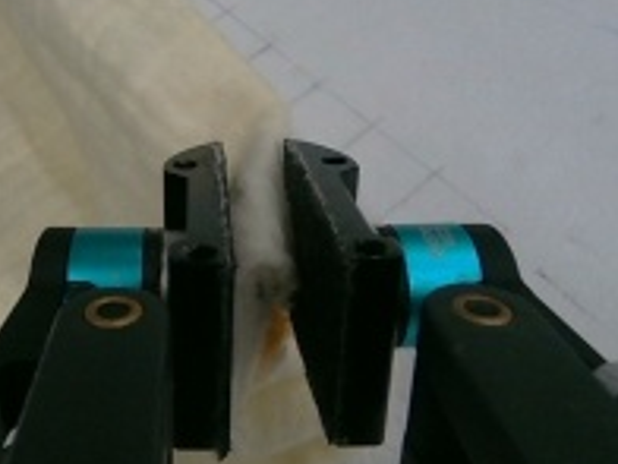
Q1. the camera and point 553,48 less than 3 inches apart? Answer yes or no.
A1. no

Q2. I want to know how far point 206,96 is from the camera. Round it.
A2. 5 inches

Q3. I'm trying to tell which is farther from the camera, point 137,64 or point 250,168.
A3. point 137,64

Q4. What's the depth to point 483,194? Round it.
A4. 6 inches

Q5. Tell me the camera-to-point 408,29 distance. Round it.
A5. 7 inches

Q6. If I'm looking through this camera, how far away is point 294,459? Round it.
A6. 5 inches

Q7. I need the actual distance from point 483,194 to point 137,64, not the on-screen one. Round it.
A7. 3 inches

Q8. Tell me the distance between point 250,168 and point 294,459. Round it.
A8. 2 inches

